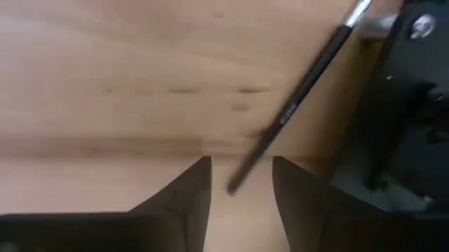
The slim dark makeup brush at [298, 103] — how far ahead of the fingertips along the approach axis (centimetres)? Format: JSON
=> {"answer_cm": 2.4}
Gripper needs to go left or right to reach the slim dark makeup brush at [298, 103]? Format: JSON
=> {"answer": "right"}
